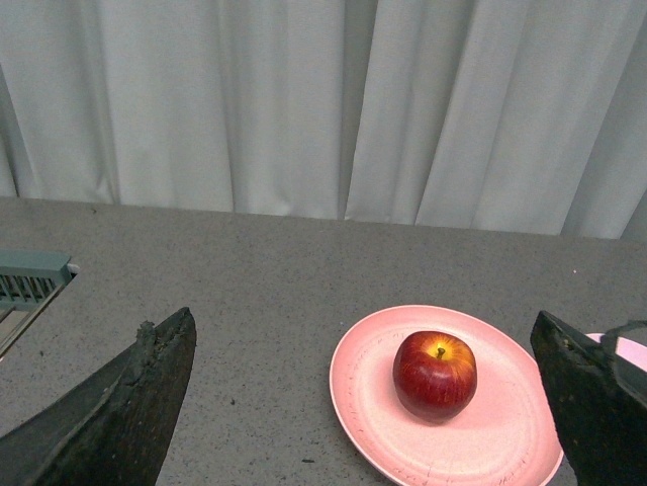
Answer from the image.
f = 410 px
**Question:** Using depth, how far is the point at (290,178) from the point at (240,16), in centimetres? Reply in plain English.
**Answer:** My estimate is 25.2 centimeters.

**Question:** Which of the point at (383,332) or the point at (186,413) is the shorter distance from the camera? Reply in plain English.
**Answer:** Closer: the point at (186,413)

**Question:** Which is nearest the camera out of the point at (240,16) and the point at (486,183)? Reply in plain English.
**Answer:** The point at (240,16), by the look of it.

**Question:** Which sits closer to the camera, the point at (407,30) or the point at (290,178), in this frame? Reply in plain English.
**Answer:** The point at (407,30).

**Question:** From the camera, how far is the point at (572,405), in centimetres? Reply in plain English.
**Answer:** Maybe 8.4 centimeters.

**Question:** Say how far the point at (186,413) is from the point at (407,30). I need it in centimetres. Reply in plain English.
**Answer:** That's roughly 55.3 centimeters.

